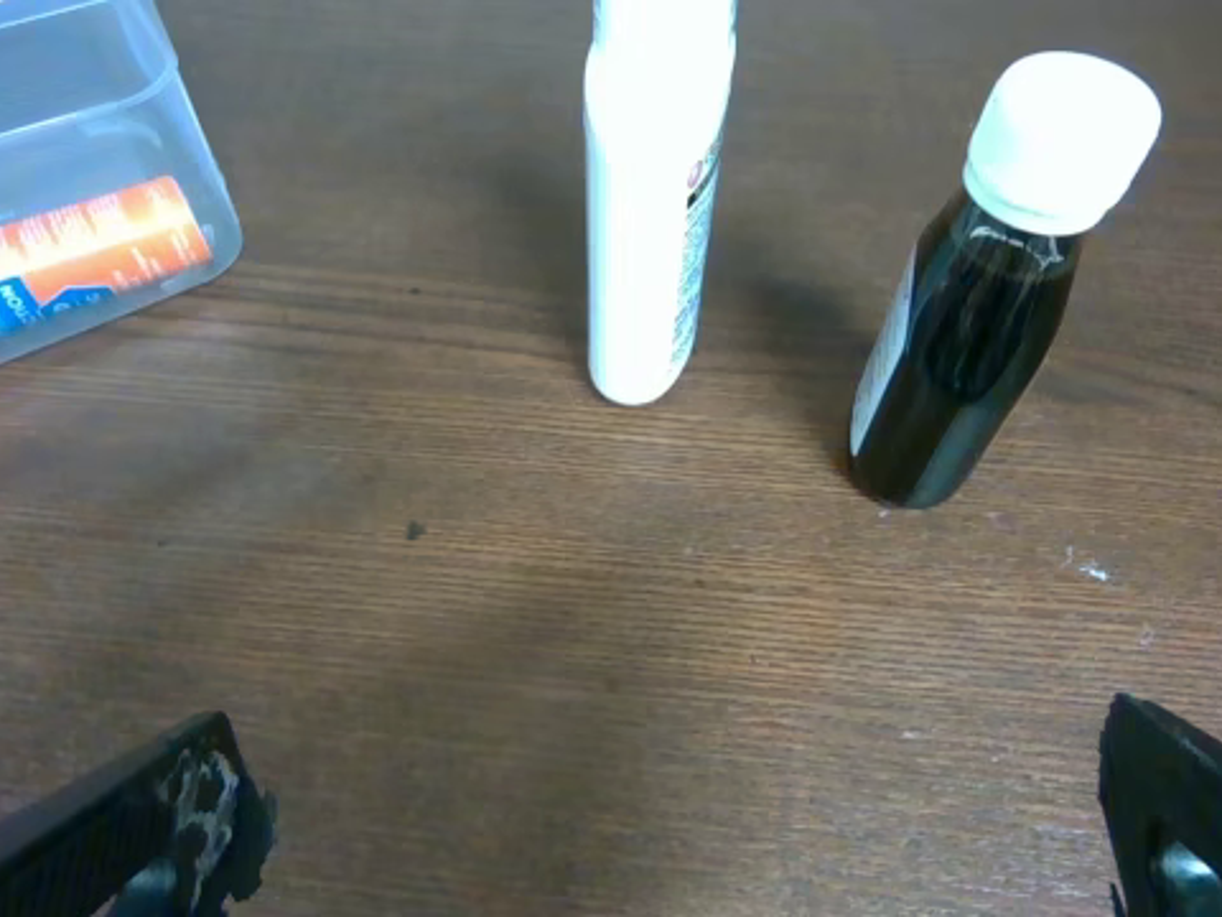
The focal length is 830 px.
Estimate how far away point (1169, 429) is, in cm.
25.1
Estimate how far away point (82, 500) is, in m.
0.226
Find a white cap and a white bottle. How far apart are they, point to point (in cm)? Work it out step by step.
White cap: at (1067, 128), depth ≈ 14.9 cm
White bottle: at (632, 202), depth ≈ 18.6 cm
Difference in the image plane ≈ 7.9 cm
Depth difference = 18.6 - 14.9 = 3.7 cm
Straight-line distance = √(difference in the image plane² + depth difference²) = √(7.9² + 3.7²) = 8.7 cm
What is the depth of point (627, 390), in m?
0.243
